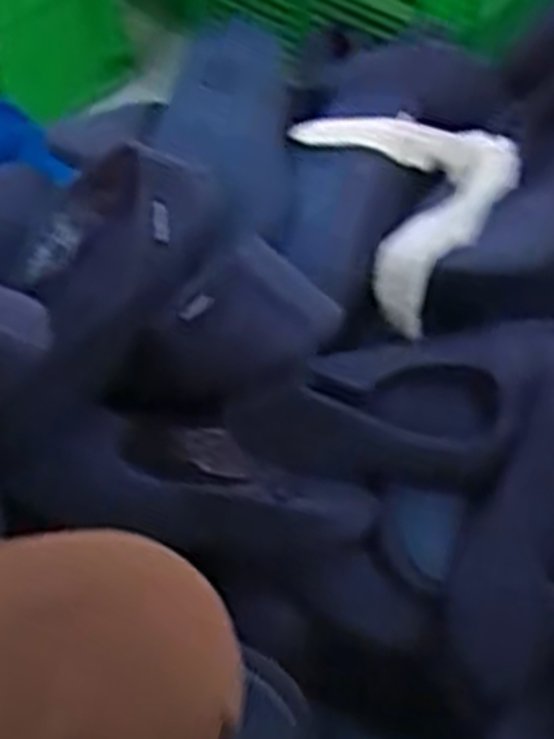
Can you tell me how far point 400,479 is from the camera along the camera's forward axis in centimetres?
73.3

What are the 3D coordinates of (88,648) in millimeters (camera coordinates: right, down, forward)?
(-68, 100, 395)

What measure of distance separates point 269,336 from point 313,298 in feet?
0.12

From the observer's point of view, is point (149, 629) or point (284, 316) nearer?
point (149, 629)

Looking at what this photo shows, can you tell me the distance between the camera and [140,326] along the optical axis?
0.71 metres

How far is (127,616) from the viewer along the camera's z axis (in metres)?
0.40

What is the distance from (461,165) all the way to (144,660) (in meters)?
0.49

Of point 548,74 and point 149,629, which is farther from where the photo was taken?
point 548,74

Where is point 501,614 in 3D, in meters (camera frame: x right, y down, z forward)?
(0.144, 0.157, 0.697)

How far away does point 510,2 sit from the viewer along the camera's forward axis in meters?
1.17

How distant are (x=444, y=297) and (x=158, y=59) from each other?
0.74m

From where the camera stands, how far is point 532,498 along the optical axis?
2.348 ft

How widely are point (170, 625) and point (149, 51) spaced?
3.608 feet

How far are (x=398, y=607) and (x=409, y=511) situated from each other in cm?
6.4

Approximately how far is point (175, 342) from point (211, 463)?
0.09 meters

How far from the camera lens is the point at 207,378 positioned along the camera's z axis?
0.72m

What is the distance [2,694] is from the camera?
0.38 m

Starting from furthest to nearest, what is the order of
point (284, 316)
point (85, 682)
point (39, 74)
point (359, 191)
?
point (39, 74) → point (359, 191) → point (284, 316) → point (85, 682)

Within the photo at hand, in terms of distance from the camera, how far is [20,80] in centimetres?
126.5

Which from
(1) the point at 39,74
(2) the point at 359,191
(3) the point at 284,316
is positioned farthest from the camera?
(1) the point at 39,74

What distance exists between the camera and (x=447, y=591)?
0.71m

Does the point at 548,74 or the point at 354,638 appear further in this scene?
the point at 548,74

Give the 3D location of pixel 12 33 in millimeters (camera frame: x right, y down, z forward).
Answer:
(-280, -353, 1258)
